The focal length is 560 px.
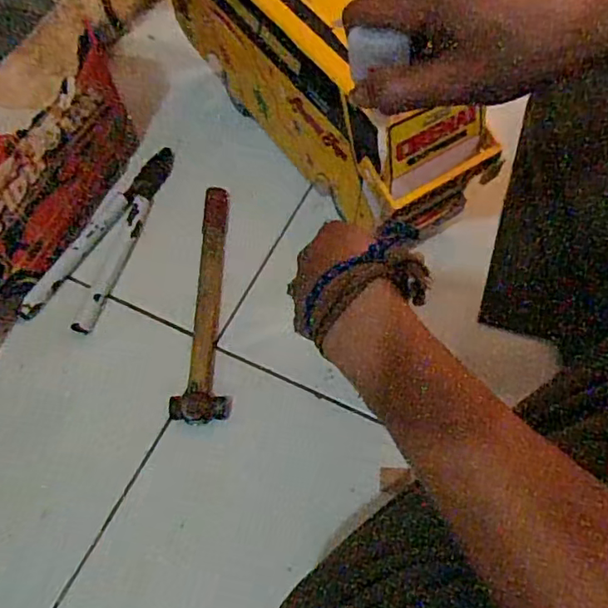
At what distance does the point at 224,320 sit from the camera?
0.517 metres

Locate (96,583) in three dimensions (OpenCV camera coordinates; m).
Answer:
(-0.153, 0.206, 0.415)

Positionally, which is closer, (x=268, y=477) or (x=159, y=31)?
(x=268, y=477)

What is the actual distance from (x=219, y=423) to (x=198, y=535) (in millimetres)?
87

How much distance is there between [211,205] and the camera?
0.560 meters

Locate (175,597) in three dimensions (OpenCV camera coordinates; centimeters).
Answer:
(-9.4, 21.5, 41.0)

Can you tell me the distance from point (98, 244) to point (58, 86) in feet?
0.475

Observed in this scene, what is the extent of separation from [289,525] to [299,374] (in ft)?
0.399

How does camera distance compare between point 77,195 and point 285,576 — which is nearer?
point 285,576

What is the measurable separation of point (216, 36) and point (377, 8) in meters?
0.296

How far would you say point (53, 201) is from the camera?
512 mm

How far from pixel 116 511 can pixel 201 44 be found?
0.461 m

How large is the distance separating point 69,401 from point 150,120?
320mm

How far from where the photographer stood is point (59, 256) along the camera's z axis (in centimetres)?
53.6

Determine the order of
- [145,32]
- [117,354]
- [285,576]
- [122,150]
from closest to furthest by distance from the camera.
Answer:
[285,576] < [117,354] < [122,150] < [145,32]

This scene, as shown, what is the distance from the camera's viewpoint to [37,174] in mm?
485

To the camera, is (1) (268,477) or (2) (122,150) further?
(2) (122,150)

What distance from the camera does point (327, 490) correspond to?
1.465 ft

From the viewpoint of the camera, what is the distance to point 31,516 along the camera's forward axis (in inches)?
17.67

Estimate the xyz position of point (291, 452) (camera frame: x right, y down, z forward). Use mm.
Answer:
(-10, 122, 462)

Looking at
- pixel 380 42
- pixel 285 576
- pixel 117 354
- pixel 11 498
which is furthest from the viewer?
pixel 117 354

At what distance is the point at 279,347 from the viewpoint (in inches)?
19.60

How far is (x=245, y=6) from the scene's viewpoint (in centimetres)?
45.4
